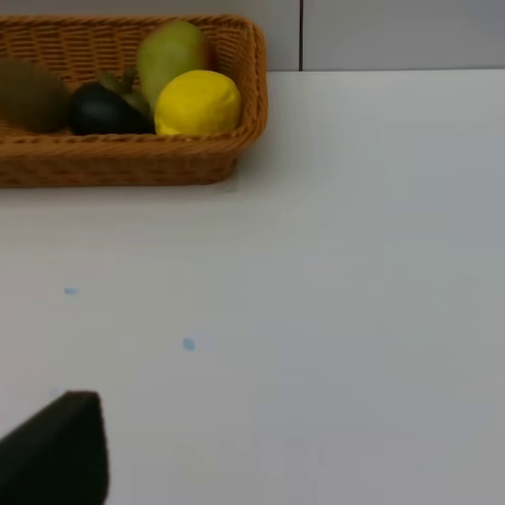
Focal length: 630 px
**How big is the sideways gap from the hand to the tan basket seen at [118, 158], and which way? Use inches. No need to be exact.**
Something like 6 in to the left.

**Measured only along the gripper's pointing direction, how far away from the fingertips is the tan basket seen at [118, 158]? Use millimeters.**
Around 379 mm forward.

